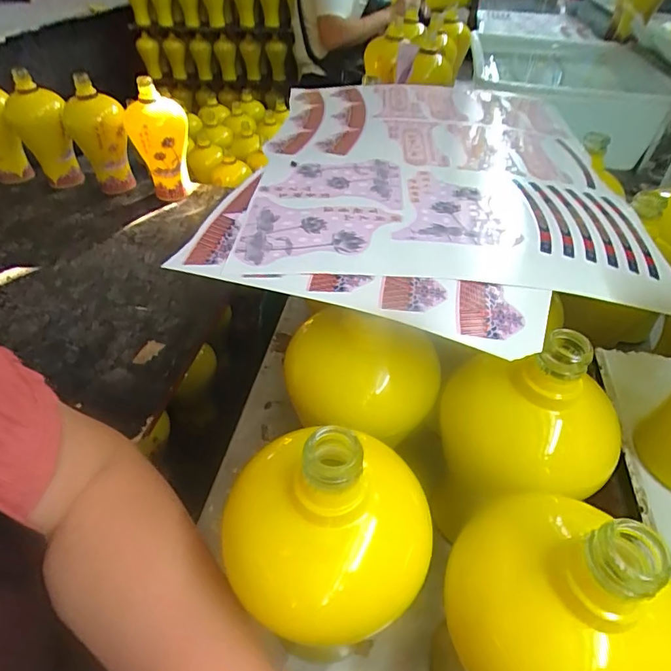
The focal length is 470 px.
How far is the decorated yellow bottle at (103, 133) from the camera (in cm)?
84.7
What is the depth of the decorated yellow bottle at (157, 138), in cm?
84.3
